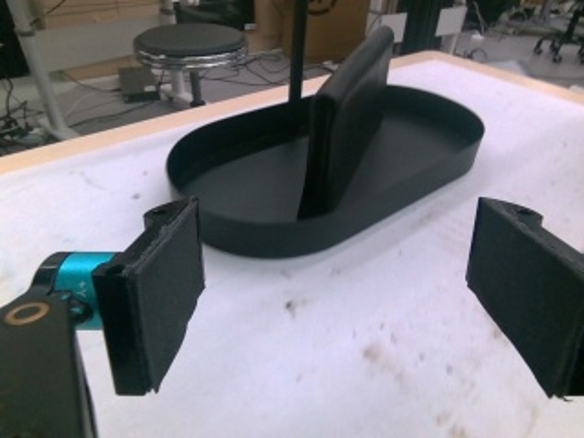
**Question:** What is the distance between the camera and the point at (x=307, y=384)? Use a full sentence.
**Answer:** In camera coordinates, the point at (x=307, y=384) has a depth of 187 millimetres.

**Question:** what depth is the point at (x=92, y=115) at
Use a full sentence.
**Answer:** From the lens, the point at (x=92, y=115) is about 1853 millimetres away.

**Question:** whats closer to the camera the point at (x=260, y=50) or the point at (x=119, y=177)
Use a full sentence.
**Answer:** Measured from the camera, the closer of the point at (x=260, y=50) and the point at (x=119, y=177) is the point at (x=119, y=177).

**Question:** Tell me how far into the scene the point at (x=575, y=373) sits, measured from the camera. Use a full sentence.
**Answer:** The camera sees the point at (x=575, y=373) at a depth of 69 millimetres.

**Question:** Which is more close to camera, the point at (x=407, y=406) or the point at (x=575, y=157)? Use a full sentence.
**Answer:** Of the point at (x=407, y=406) and the point at (x=575, y=157), the shallower in depth is the point at (x=407, y=406).

**Question:** what's the real distance the point at (x=407, y=406) to the point at (x=307, y=384)
Use a full sentence.
**Answer:** Taking depth into account, the point at (x=407, y=406) and the point at (x=307, y=384) are 47 millimetres apart.

